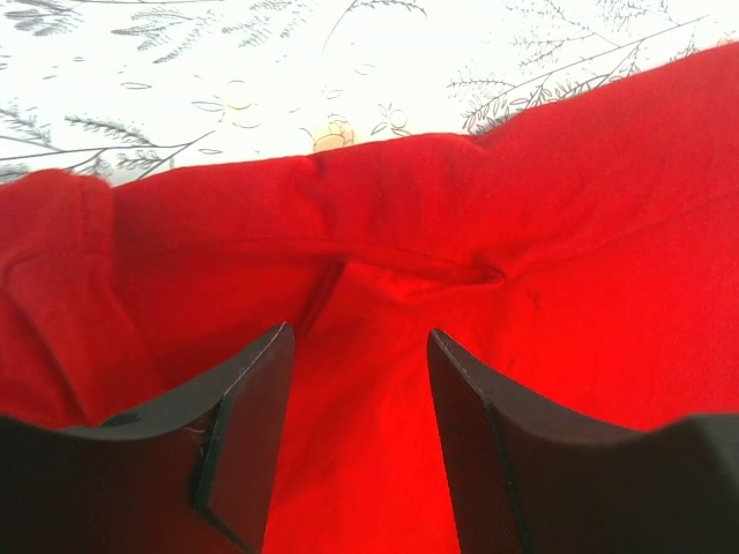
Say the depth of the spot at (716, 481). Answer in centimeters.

3.2 cm.

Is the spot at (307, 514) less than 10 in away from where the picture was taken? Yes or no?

Yes.

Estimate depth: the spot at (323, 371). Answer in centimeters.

18.2 cm.

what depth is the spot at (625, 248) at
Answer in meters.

0.243 m.

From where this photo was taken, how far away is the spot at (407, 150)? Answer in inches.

6.8 in.

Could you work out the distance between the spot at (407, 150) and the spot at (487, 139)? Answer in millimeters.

41 mm.

